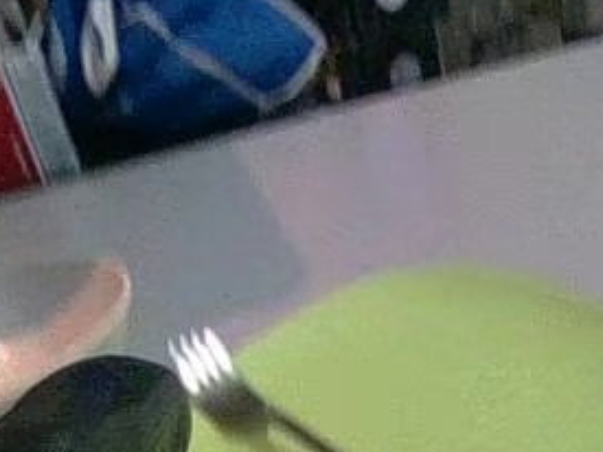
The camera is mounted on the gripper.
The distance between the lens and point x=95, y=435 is 3.1 inches.
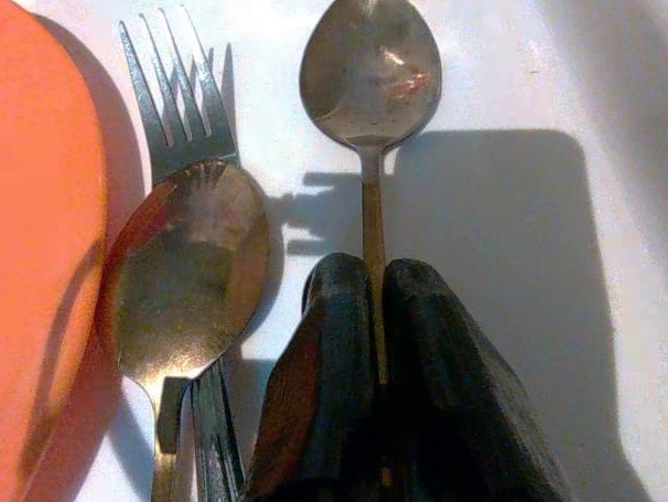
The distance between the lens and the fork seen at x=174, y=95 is 4.9 inches.
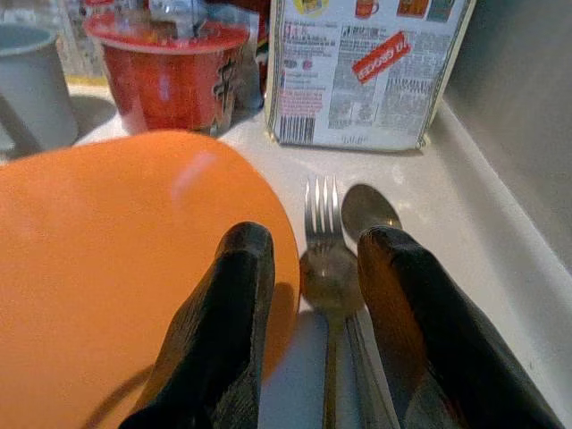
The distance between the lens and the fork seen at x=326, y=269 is 8.0 inches.
